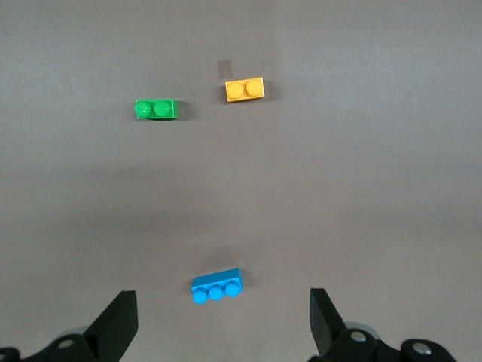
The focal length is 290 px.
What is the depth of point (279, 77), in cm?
51.3
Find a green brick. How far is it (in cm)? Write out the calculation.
Location: (146, 108)
Opposite edges: (134, 108), (178, 108)
Span in pixels = 178 − 134 = 44 px
Real span ≈ 7.0 cm
Distance from the camera = focal length × real span / span in pixels = 290 × 7.0 / 44 = 46.1 cm
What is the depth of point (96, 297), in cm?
60.2
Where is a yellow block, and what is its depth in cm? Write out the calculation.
Location: (243, 90)
Opposite edges: (226, 92), (263, 87)
Span in pixels = √((263 − 226)² + (92 − 87)²) = 37 px
Real span ≈ 6.2 cm
Distance from the camera = focal length × real span / span in pixels = 290 × 6.2 / 37 = 48.6 cm
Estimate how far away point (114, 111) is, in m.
0.523
